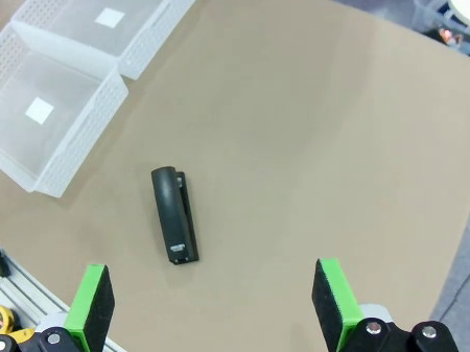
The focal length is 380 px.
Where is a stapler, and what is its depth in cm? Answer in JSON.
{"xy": [172, 215], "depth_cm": 43.9}
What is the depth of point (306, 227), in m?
0.444
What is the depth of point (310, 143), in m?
0.481
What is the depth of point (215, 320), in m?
0.428
